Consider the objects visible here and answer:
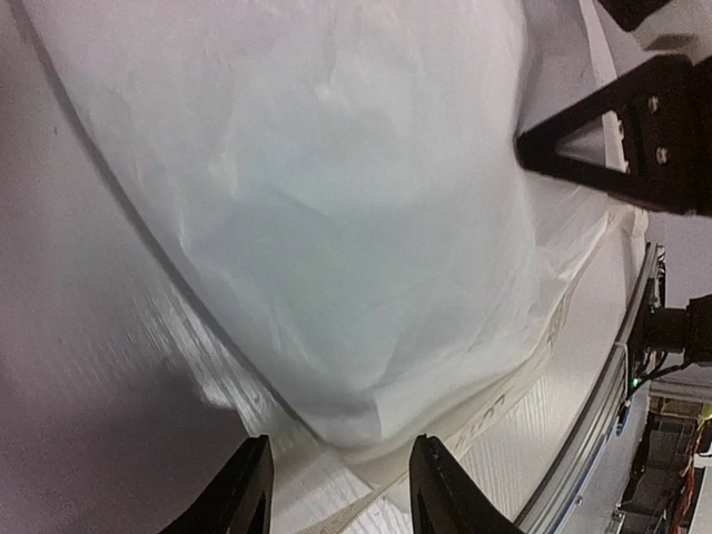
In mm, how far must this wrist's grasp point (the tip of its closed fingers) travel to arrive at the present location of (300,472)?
27

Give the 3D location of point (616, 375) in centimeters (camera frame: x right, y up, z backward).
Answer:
(30.1, -12.8, -33.5)

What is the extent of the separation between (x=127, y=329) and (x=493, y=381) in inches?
6.35

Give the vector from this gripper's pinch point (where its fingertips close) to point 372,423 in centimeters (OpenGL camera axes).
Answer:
(0.8, -0.4, -2.8)

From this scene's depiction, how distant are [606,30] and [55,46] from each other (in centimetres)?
65.3

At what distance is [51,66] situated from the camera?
6.5cm

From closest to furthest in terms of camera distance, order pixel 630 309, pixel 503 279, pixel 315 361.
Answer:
pixel 315 361 → pixel 503 279 → pixel 630 309

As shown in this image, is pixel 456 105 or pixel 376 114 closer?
pixel 376 114

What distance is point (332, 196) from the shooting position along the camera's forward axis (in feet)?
0.37

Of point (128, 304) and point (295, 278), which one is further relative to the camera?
point (295, 278)

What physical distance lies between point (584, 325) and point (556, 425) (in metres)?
0.09

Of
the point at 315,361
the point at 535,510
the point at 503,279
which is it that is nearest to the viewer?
the point at 315,361

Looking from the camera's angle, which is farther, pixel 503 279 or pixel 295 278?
pixel 503 279

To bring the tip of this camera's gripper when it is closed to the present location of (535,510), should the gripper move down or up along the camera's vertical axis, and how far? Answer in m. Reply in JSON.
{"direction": "down", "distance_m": 0.143}

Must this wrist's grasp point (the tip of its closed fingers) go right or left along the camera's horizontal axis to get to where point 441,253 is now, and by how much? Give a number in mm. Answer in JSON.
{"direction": "right", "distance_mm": 36}

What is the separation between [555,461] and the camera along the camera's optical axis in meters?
0.26

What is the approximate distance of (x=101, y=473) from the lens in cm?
7.3

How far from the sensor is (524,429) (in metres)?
0.21

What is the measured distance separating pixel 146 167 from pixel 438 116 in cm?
10.8

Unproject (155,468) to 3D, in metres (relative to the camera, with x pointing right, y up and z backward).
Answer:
(-0.051, -0.056, -0.082)

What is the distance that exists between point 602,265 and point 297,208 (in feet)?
1.07

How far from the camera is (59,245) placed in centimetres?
7.0

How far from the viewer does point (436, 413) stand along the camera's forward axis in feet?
0.47

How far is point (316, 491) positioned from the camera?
0.371ft

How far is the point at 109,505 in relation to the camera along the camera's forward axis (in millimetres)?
73

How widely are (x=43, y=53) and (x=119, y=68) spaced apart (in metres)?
0.02

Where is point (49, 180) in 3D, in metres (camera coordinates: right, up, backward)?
(-0.069, 0.018, -0.068)
